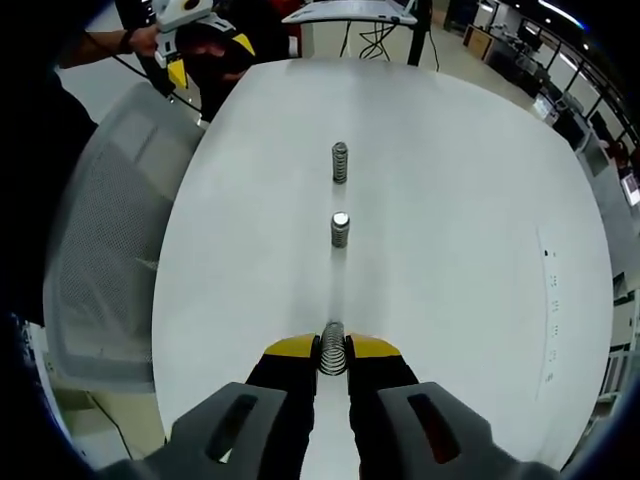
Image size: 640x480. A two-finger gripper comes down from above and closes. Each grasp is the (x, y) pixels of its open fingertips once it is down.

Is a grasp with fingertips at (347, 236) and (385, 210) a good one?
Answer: No

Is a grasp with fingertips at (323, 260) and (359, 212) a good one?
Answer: Yes

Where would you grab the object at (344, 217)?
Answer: [[319, 232], [359, 235]]

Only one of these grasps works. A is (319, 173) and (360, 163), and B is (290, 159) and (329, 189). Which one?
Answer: A

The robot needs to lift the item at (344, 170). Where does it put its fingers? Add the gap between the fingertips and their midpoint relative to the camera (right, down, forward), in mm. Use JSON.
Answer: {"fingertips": [[319, 179], [357, 153]], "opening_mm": 56, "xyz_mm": [12, -85, 217]}

